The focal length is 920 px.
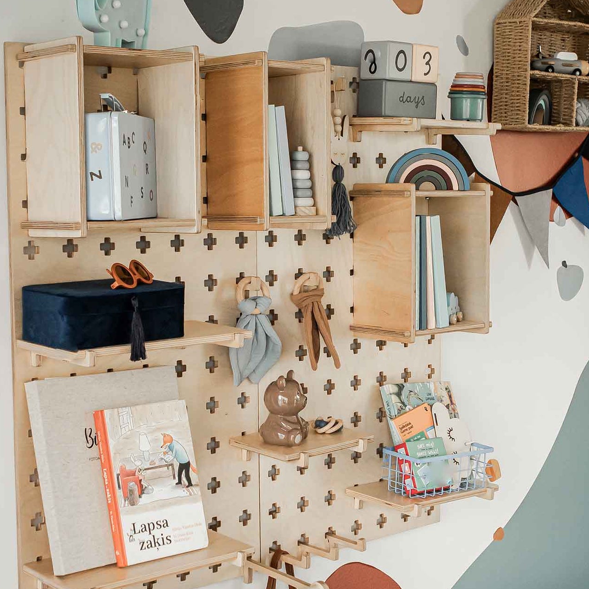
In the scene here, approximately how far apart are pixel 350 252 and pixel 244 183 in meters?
0.45

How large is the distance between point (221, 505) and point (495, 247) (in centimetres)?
102

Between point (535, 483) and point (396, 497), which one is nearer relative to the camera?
point (396, 497)

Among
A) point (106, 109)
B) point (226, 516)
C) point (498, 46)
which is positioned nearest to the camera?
point (106, 109)

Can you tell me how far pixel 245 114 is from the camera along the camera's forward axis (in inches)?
65.2

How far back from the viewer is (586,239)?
2634 millimetres

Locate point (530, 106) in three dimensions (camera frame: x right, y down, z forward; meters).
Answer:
(0.59, -0.47, 2.36)

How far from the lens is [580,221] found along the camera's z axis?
2602mm

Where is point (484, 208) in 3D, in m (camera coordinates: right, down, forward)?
(0.42, -0.19, 2.09)

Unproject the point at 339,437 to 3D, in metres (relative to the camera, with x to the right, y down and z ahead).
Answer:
(0.09, 0.29, 1.90)

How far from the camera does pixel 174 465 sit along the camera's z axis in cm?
165

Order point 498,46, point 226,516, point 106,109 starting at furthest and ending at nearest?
point 498,46 → point 226,516 → point 106,109

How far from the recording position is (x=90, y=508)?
1576mm

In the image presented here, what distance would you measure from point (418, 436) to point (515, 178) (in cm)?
77

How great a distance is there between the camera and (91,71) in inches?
63.5

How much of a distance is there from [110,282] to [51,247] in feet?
0.40

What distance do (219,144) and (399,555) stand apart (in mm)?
1122

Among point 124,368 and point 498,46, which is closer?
point 124,368

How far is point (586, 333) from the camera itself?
2.68 meters

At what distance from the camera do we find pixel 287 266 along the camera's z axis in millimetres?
1947

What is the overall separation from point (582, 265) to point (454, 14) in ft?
2.69

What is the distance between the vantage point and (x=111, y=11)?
4.91ft

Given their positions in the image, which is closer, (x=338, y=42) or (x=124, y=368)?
(x=124, y=368)
